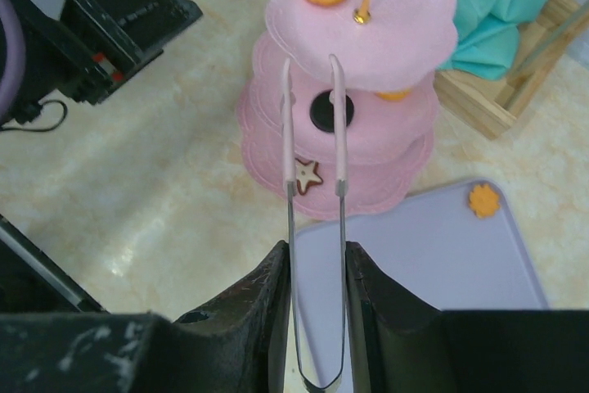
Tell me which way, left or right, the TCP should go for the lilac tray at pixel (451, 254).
right
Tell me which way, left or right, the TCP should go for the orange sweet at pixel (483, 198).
right
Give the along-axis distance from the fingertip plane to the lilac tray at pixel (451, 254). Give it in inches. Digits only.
6.4
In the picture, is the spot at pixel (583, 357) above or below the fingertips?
below
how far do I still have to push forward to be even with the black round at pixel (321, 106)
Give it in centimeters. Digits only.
23.0
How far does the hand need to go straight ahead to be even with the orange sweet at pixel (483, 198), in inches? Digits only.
8.7
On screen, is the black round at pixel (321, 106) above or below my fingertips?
above
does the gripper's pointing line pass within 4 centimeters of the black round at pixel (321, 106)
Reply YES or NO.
NO
